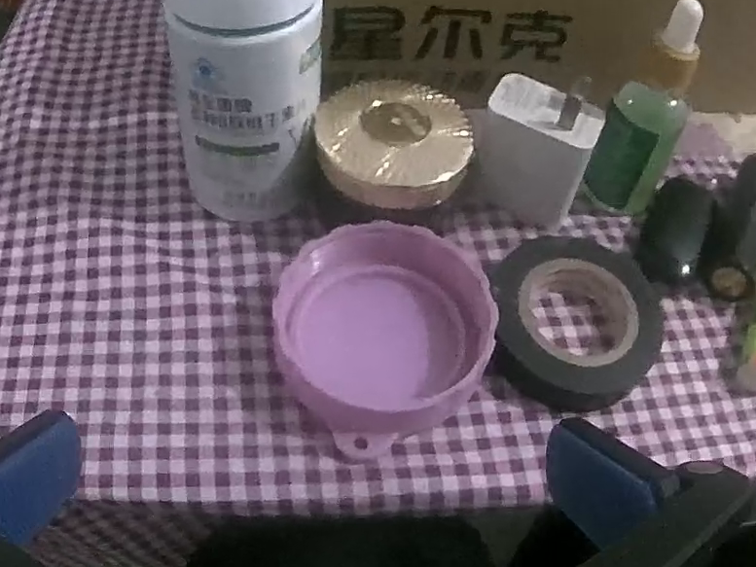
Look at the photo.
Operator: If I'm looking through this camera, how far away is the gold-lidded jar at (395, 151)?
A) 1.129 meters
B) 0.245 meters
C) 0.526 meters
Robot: B
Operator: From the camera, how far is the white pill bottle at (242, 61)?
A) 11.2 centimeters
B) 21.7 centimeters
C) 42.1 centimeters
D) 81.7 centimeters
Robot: B
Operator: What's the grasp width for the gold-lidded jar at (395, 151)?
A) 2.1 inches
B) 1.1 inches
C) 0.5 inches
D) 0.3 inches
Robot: A
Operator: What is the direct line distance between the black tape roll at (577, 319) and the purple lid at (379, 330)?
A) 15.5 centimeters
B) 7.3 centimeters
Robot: B
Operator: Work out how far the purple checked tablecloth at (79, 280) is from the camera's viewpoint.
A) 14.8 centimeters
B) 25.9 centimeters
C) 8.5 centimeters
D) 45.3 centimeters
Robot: B
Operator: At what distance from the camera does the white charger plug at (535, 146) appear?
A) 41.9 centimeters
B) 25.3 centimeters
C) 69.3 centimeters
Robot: B
